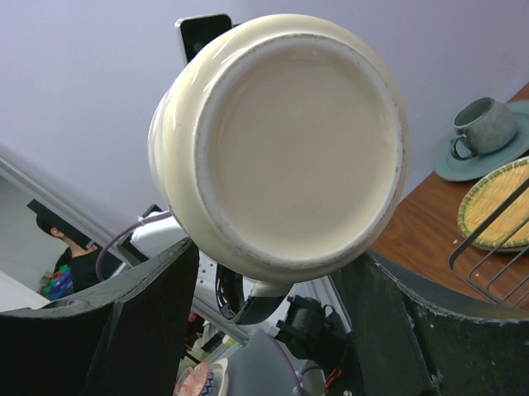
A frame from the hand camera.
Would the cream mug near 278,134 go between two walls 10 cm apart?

yes

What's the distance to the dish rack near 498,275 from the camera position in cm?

47.2 cm

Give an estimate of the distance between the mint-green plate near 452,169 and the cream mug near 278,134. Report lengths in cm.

71.7 cm

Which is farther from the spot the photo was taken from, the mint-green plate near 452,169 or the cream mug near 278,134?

the mint-green plate

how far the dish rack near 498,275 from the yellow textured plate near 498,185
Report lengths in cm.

17.1 cm

